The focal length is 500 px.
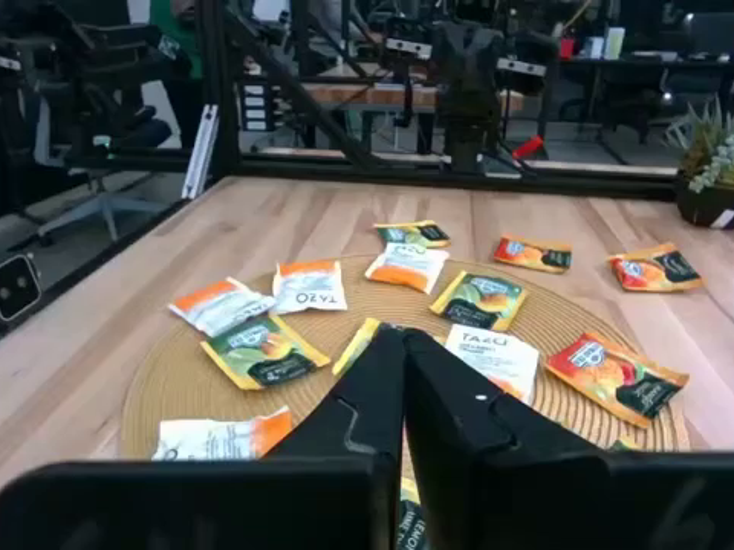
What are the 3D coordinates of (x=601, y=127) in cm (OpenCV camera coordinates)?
(232.3, -146.1, 491.6)

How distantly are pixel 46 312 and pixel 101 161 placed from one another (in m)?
0.471

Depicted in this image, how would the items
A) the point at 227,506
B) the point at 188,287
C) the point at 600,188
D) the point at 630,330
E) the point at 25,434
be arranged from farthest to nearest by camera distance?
the point at 600,188, the point at 188,287, the point at 630,330, the point at 25,434, the point at 227,506

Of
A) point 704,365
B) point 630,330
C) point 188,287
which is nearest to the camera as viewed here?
point 704,365

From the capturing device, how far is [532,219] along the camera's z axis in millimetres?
628

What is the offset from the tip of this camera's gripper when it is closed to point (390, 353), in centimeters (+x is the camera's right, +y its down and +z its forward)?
(-0.5, -0.4, -1.8)

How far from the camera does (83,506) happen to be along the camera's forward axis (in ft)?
0.112

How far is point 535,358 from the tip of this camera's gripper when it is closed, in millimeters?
275

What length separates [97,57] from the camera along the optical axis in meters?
0.728

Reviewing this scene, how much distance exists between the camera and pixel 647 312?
432 millimetres

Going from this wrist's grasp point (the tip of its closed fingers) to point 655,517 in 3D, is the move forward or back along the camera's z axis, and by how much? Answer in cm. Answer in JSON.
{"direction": "back", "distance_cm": 7.4}

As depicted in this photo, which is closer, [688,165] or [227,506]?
[227,506]

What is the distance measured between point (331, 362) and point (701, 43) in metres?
4.957

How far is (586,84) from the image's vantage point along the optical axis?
15.758ft

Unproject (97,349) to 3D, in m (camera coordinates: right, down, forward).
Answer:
(-0.203, 0.056, 0.372)

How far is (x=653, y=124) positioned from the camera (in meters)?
4.717

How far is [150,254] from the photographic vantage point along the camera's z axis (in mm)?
522

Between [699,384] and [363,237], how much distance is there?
345mm

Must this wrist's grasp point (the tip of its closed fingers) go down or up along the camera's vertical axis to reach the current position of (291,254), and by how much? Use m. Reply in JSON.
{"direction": "up", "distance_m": 0.040}

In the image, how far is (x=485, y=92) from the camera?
51.7cm

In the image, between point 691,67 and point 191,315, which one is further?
point 691,67

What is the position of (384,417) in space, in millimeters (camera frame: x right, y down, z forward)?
(2, 19, 68)

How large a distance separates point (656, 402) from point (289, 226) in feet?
1.357

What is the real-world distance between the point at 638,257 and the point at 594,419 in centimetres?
26.0

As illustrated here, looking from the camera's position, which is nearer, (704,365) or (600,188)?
(704,365)

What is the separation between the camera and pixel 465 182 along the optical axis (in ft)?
2.389
